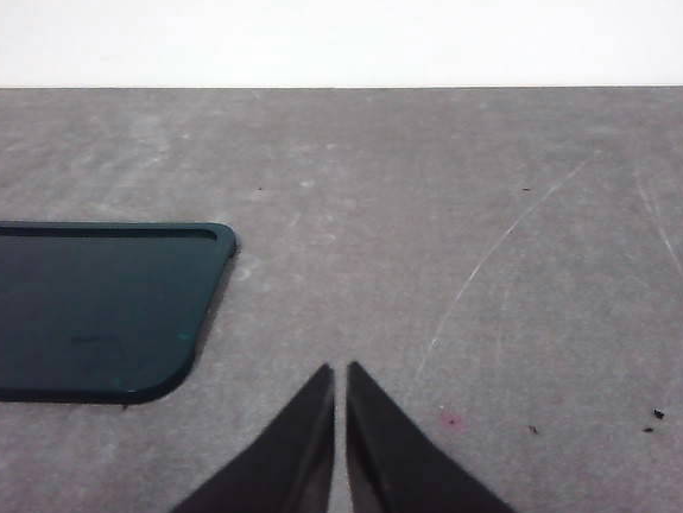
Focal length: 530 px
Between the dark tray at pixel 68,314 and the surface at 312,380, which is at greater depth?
the dark tray at pixel 68,314
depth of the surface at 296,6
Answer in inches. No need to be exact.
25 in
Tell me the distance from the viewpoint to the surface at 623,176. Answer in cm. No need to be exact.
47 cm
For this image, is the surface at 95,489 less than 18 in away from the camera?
yes
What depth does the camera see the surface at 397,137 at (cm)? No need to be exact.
55 cm
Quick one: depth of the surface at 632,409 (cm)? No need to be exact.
26 cm
